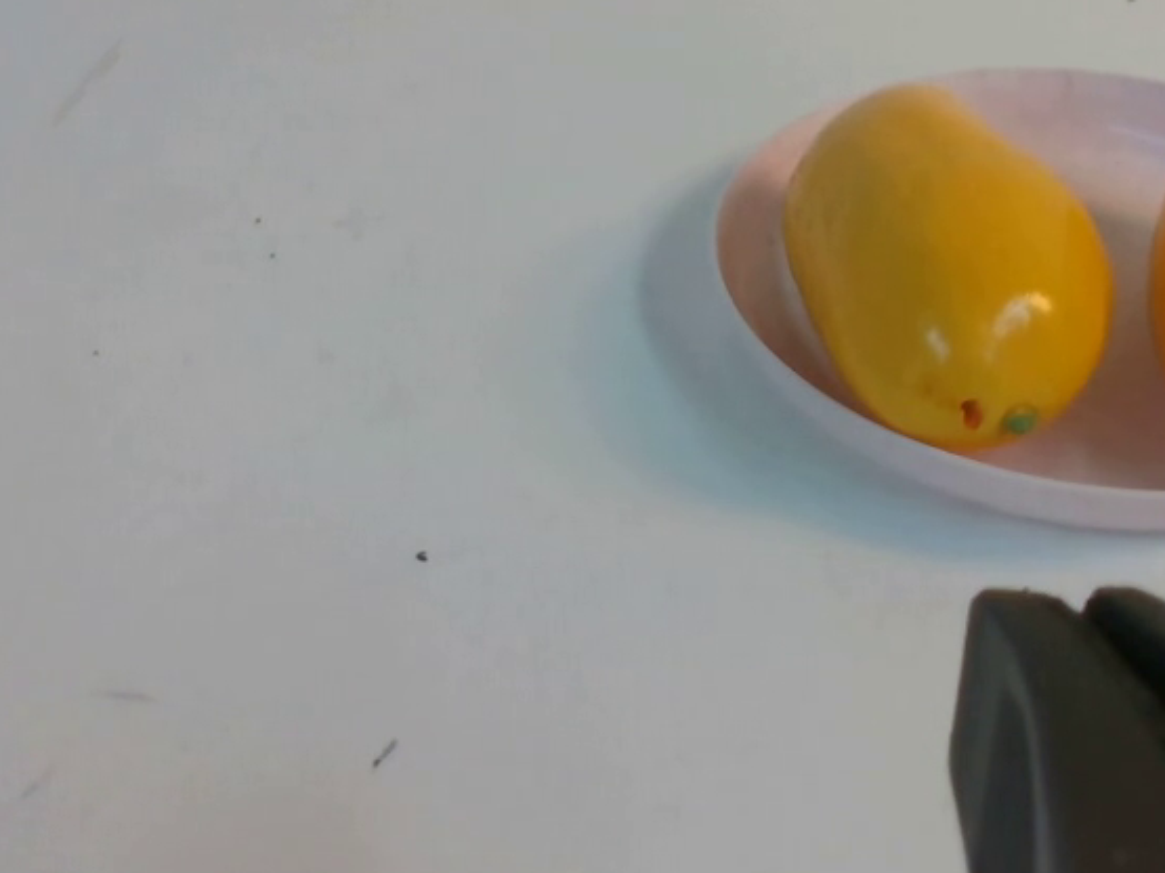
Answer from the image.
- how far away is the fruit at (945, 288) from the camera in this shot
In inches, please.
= 10.8
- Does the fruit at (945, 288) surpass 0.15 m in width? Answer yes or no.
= No.
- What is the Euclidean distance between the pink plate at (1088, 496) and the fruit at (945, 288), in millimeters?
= 53
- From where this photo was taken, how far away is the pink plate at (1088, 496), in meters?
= 0.272
